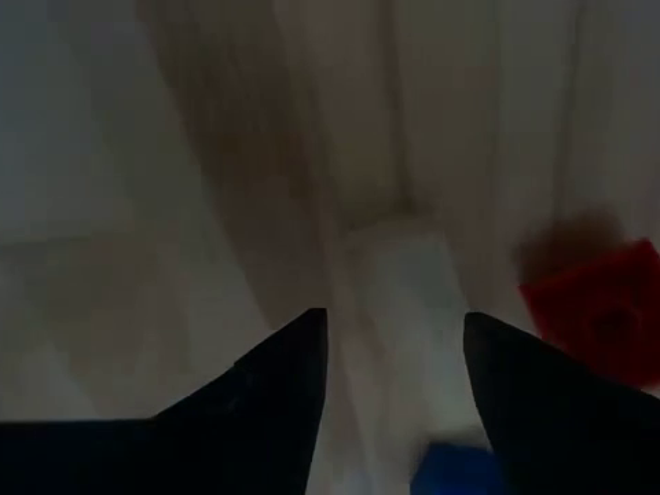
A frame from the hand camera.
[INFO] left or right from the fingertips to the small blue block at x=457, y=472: right
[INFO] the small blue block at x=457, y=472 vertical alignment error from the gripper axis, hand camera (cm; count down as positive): 7
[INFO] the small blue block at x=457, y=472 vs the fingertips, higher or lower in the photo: lower
